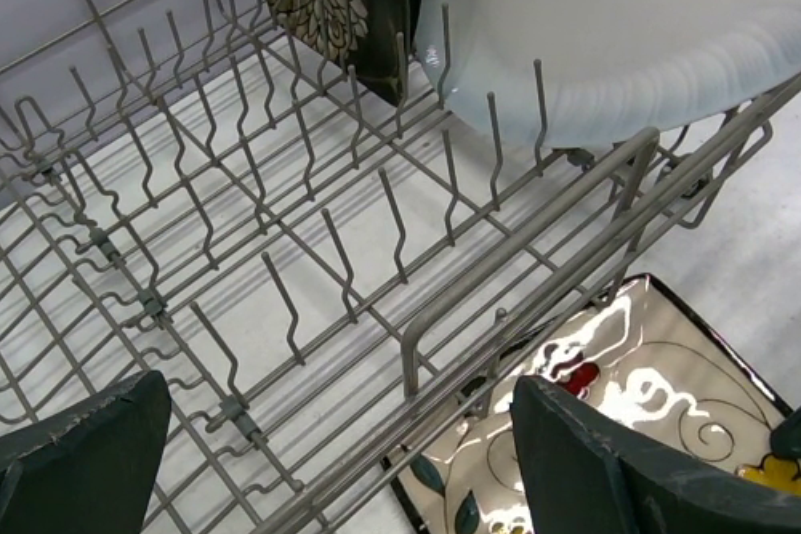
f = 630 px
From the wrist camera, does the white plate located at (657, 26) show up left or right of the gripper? right
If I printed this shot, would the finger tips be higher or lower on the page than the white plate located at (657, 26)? lower
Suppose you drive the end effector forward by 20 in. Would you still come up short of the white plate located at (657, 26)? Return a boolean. false
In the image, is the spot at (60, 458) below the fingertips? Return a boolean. true
